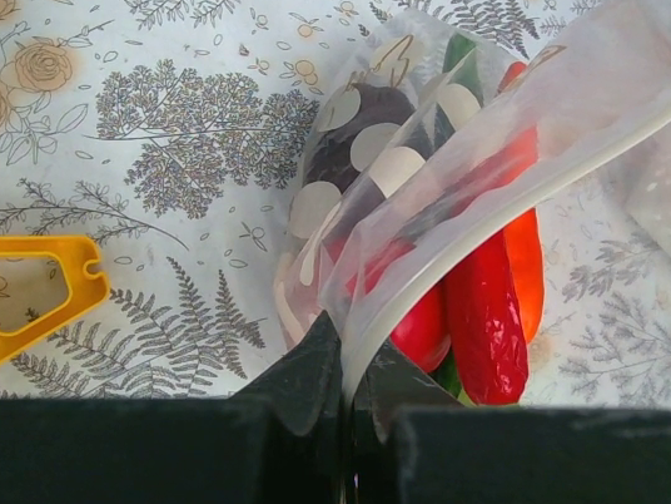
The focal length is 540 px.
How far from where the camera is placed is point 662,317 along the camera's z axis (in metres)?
0.383

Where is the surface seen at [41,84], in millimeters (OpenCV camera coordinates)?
(-154, -88, 285)

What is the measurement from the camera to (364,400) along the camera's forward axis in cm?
8.2

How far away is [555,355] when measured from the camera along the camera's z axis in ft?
1.164

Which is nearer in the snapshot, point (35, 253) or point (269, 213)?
point (35, 253)

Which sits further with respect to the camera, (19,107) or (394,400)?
(19,107)

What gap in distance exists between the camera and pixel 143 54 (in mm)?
301

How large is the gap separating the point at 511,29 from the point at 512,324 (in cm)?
24.8

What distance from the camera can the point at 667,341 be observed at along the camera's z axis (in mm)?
382

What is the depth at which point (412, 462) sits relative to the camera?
0.033 m

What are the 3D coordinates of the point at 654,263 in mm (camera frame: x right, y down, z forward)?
(235, 9, 385)

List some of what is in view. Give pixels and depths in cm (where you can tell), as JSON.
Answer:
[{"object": "zipper", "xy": [607, 157]}, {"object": "red chili", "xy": [483, 302], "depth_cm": 21.4}, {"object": "red tomato", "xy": [423, 331], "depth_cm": 21.5}, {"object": "orange carrot", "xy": [525, 267], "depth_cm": 24.1}]

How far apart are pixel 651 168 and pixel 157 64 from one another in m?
0.324

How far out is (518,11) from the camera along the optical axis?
14.72 inches

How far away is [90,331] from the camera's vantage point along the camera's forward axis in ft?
0.921

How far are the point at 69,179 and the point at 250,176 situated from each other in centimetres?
9.4

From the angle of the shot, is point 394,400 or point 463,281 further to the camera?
point 463,281

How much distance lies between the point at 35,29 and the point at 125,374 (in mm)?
188
